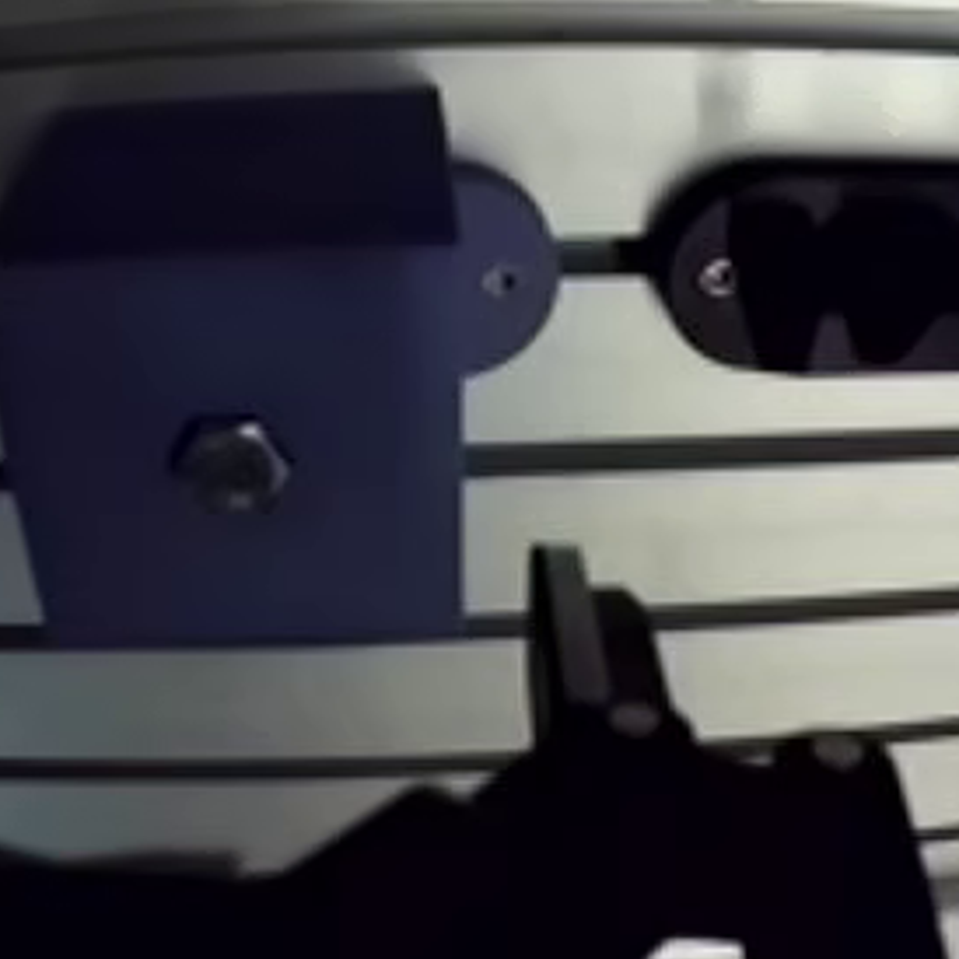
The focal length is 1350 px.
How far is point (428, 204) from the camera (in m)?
0.205
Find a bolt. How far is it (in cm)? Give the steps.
Location: (236, 467)
Endpoints: (173, 465), (288, 465)
Size in the image = 288 - 173 = 115 px
True size ≈ 1.8 cm
Distance = focal length * true size / size in the image = 1350 * 1.8 / 115 = 21.1 cm
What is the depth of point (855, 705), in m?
0.349
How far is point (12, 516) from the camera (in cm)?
30.4
